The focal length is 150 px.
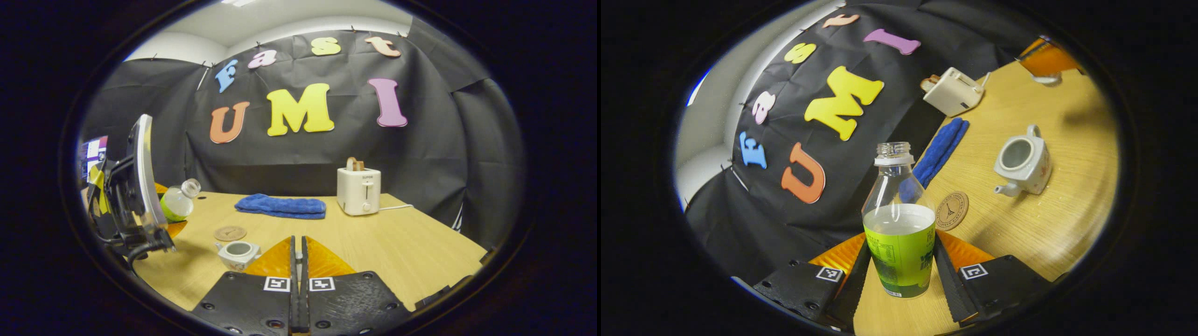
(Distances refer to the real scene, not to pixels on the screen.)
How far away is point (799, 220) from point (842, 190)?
367mm

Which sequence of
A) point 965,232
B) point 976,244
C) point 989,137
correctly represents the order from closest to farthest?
point 976,244, point 965,232, point 989,137

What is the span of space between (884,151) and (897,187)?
0.031 meters

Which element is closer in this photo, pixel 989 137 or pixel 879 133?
pixel 989 137

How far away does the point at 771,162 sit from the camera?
0.628 m

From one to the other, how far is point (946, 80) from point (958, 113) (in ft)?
0.557

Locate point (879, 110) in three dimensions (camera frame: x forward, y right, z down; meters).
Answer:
(0.565, -0.080, -0.284)

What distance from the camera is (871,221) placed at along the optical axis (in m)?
0.102

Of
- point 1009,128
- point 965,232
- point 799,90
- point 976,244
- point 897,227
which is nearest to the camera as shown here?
point 897,227

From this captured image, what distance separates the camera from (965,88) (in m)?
0.370

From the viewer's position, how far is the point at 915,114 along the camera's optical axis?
57.8 cm

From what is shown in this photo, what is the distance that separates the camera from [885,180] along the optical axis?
0.355ft

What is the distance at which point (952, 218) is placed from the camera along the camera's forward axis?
0.250 metres

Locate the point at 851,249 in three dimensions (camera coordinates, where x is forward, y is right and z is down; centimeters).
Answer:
(10.0, -3.8, 7.1)

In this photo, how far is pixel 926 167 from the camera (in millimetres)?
433

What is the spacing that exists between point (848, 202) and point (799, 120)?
523 mm

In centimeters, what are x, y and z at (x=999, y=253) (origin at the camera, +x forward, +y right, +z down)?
(12.9, 12.6, 11.8)

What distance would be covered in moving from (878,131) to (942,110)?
0.279 meters

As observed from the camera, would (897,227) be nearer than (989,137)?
Yes

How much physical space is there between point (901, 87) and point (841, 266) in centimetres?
66.4

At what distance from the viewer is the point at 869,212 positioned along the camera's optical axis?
105 millimetres

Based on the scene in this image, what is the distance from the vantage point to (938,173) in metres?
0.419

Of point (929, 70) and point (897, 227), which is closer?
point (897, 227)
